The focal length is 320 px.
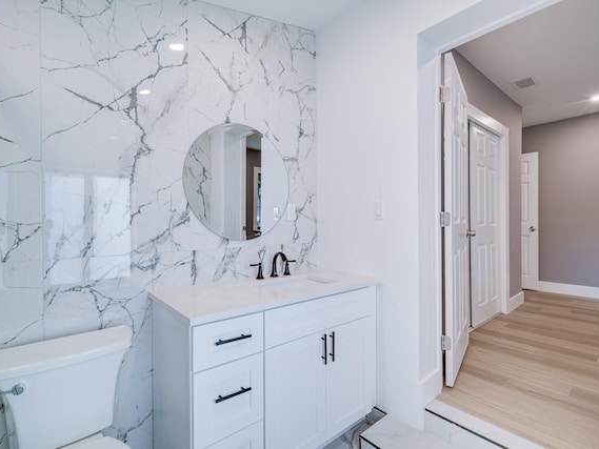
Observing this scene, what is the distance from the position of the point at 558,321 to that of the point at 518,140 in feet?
6.98

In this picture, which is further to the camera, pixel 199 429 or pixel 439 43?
pixel 439 43

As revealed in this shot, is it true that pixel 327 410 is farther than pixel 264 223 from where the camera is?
No

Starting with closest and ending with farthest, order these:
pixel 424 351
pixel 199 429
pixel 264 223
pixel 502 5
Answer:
pixel 199 429 → pixel 502 5 → pixel 424 351 → pixel 264 223

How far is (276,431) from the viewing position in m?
1.48

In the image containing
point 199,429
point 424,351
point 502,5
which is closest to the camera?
point 199,429

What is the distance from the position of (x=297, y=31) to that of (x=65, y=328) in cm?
235

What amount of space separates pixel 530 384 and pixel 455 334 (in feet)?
1.91

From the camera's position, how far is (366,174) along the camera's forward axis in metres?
2.05

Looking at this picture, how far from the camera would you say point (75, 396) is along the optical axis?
4.33 ft

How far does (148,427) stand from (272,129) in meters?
1.92

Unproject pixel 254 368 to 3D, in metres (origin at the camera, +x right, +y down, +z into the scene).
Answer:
(-0.20, 0.64, 1.42)

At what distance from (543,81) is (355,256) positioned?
288 cm

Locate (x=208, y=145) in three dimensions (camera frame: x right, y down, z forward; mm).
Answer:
(-550, -481, 1949)

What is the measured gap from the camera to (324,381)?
168 cm

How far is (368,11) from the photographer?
2.01 meters

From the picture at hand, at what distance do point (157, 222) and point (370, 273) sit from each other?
1.32 m

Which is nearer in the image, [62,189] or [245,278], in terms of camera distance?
[62,189]

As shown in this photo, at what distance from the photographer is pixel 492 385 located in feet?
6.62

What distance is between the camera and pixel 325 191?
2.38 meters

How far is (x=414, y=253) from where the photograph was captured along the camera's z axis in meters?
1.78

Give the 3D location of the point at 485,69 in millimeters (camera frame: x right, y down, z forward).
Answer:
(1783, -1477, 2984)

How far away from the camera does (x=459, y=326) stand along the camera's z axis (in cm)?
218
